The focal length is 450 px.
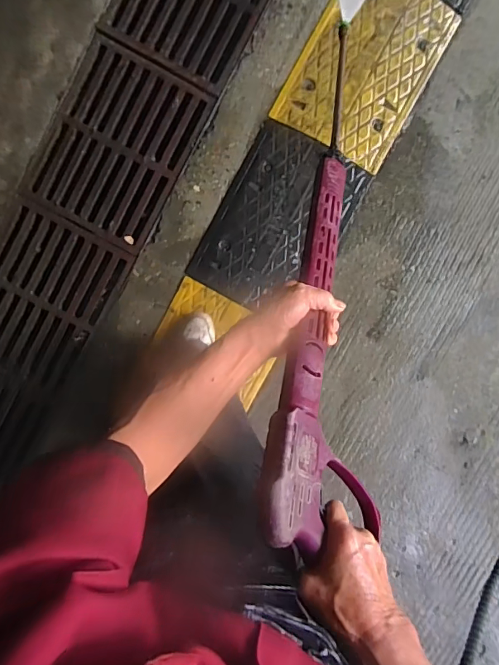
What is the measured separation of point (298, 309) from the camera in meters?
0.502

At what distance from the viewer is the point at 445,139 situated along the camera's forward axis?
4.043 ft

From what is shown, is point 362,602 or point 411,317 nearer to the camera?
point 362,602

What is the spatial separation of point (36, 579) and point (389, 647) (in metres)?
0.292

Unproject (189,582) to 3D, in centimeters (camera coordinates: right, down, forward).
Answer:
(-5.0, 21.0, 37.3)

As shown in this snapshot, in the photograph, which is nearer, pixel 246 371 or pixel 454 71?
pixel 246 371

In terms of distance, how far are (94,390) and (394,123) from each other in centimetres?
113.2

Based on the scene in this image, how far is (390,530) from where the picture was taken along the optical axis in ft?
4.309

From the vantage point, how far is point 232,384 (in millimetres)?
473

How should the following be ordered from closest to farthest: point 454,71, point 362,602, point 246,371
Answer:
1. point 362,602
2. point 246,371
3. point 454,71

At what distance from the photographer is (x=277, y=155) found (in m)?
1.234

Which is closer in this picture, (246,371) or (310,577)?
(310,577)

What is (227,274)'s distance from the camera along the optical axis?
4.095 ft

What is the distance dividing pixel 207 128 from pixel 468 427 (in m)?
1.126

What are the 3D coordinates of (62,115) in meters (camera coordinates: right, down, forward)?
(-0.527, -0.614, 1.258)

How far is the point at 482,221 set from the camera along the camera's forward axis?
1.224 metres

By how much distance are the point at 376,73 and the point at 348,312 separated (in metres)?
0.650

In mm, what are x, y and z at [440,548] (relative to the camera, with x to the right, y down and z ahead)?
(556, 630, 1297)

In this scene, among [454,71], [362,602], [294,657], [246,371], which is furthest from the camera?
[454,71]

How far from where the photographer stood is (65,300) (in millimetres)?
1279

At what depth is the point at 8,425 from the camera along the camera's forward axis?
1302 mm

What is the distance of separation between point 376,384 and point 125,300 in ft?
2.480

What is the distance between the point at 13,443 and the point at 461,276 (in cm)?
136.8
